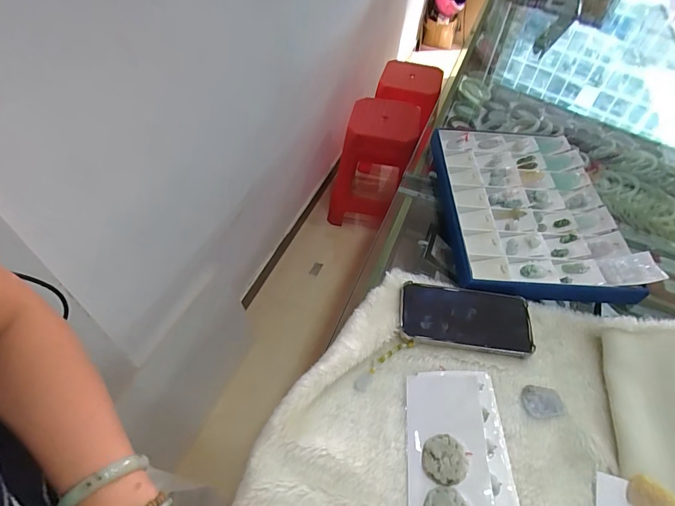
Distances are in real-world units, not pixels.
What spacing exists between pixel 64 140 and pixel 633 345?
812 millimetres

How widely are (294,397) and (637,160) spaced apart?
2.844ft

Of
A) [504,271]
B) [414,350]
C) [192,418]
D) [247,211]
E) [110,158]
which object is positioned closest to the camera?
[414,350]

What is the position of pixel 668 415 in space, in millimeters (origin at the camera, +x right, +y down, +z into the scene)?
(343, 168, 401)

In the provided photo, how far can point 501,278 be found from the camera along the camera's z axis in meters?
0.51

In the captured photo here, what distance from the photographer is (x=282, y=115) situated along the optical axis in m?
1.17

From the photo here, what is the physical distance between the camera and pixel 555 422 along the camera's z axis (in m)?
0.42

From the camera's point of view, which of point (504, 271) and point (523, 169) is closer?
point (504, 271)

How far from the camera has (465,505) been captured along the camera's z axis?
13.90 inches

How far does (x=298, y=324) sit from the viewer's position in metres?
1.87

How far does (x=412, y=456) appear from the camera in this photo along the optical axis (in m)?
0.39

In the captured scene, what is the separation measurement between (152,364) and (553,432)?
93.5 cm

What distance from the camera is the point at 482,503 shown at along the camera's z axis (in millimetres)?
353

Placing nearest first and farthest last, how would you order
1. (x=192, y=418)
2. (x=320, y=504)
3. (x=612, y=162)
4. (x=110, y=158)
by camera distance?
(x=320, y=504) < (x=110, y=158) < (x=612, y=162) < (x=192, y=418)

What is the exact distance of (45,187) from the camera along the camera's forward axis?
0.61 metres

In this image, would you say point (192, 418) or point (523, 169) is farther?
point (192, 418)

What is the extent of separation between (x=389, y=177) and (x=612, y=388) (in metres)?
1.71

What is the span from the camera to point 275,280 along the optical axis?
6.283 ft

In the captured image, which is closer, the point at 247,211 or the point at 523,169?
the point at 523,169

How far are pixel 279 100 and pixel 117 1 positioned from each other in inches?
19.47

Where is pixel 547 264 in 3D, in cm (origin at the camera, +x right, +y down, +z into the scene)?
(28.9, 1.6, 53.3)

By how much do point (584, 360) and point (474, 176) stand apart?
12.95 inches

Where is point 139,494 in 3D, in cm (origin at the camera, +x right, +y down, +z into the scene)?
(-15.5, 18.9, 30.2)
